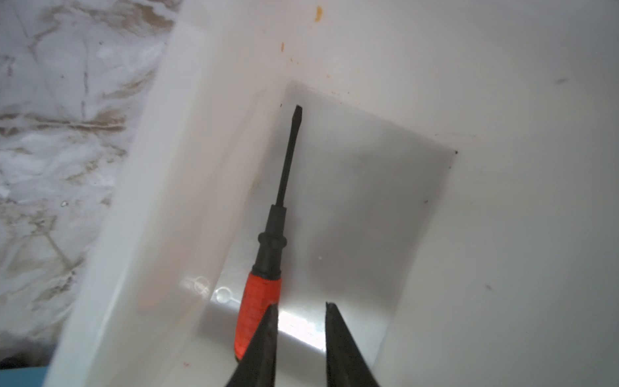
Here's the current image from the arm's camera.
Input: Where in the image do you see the screwdriver, and how far from the camera (in cm)?
Output: x=264, y=254, 11.2cm
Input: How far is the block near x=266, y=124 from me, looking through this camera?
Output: Not in view.
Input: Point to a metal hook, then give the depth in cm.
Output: Metal hook not found.
